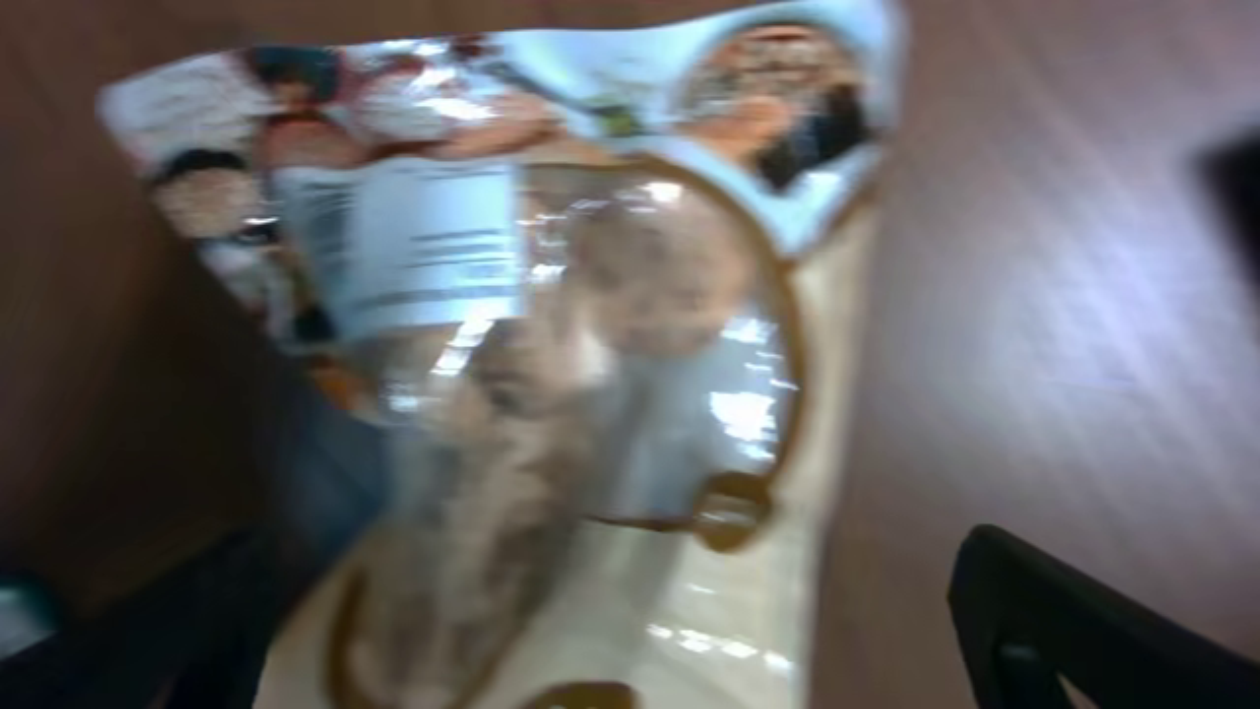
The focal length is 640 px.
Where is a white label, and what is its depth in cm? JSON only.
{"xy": [404, 223], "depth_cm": 12.3}
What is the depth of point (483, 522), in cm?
14.0
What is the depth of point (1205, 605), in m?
0.159
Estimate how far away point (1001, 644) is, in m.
0.086
